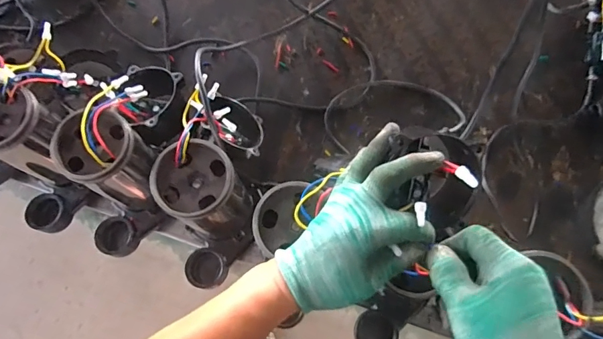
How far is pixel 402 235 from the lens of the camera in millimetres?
345

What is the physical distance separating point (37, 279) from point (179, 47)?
1.12 m

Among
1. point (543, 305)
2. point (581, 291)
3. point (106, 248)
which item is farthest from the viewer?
point (106, 248)

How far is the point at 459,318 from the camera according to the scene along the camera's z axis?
30.5cm

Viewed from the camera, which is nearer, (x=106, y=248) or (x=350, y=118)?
(x=106, y=248)

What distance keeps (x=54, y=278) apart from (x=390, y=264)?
141.4 centimetres

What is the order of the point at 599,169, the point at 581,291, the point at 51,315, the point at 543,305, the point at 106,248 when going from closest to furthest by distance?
the point at 543,305 → the point at 581,291 → the point at 106,248 → the point at 599,169 → the point at 51,315

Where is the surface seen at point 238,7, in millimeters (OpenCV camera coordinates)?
(-114, -294, 745)

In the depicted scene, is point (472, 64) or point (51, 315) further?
point (51, 315)

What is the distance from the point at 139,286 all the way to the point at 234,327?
1.19 meters

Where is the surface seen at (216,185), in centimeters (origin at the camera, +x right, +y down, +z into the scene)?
(-9.9, 1.9, 47.3)

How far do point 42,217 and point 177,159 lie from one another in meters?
0.30

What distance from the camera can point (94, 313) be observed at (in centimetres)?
136.9

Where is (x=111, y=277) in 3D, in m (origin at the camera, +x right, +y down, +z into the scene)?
(-0.645, 0.367, 1.393)

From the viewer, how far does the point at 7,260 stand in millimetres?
1402

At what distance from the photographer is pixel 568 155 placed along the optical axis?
2.083ft

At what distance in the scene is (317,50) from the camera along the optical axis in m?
0.71

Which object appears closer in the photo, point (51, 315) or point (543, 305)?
point (543, 305)

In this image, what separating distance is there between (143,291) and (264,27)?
3.424 ft

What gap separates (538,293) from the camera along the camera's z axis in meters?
0.30

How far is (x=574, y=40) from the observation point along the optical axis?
69.4 cm

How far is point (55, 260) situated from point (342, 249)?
139.4cm

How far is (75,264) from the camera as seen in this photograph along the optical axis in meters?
1.39
